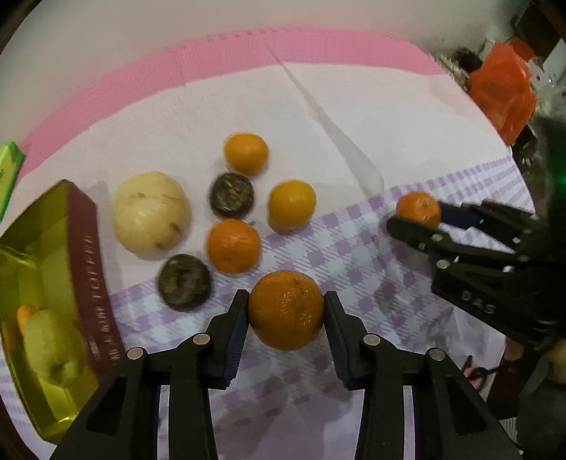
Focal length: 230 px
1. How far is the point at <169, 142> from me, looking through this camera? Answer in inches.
8.2 inches, roughly.
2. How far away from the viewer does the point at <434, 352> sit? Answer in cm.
The depth is 6.0 centimetres.
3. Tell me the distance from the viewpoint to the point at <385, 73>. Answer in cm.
It's 31.3 centimetres away.
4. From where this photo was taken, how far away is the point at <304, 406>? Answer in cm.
Its depth is about 13.8 centimetres.
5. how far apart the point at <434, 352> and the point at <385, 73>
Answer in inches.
Roughly 17.4 inches in a straight line.
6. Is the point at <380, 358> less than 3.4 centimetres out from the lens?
No
